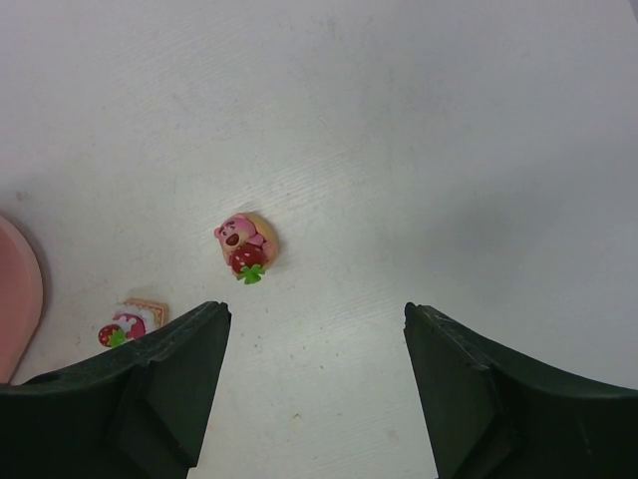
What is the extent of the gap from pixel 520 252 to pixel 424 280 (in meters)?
0.09

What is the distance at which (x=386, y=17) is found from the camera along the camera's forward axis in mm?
355

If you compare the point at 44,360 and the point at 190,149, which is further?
the point at 44,360

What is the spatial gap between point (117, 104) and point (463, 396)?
1.424 ft

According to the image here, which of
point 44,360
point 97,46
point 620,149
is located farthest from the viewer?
point 44,360

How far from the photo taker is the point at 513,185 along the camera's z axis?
35.3cm

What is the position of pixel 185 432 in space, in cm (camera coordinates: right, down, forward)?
(-3.5, 5.2, 10.3)

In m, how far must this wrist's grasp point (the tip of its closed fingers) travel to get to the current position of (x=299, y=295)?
0.25

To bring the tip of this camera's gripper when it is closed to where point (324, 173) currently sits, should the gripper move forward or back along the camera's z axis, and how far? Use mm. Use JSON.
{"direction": "forward", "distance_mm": 230}

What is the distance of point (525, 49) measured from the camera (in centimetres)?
34.0

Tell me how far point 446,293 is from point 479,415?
0.30 meters

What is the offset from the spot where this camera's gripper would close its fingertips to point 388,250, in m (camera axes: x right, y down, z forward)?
(0.071, -0.007, 0.228)

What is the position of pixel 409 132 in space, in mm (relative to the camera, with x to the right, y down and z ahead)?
(85, -98, 363)

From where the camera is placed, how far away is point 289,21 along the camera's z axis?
0.37 metres

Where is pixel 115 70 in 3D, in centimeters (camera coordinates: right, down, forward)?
(-20.9, -17.3, 40.1)

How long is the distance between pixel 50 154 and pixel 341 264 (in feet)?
1.11

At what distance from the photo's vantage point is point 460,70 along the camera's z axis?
1.149 ft

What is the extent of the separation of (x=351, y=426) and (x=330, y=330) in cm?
10.4

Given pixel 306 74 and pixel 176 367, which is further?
pixel 306 74

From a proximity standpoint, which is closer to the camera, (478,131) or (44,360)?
(478,131)

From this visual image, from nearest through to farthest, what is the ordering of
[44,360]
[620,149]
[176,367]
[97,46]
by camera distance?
[176,367]
[620,149]
[97,46]
[44,360]

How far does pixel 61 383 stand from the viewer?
65 mm

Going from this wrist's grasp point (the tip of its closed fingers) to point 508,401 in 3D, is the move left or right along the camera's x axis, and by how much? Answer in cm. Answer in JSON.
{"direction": "right", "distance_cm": 3.8}

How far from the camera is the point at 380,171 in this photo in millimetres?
371

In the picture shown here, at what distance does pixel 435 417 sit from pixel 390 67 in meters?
0.32

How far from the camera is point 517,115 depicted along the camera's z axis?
0.35 metres

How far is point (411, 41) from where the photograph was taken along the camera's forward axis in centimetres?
35.4
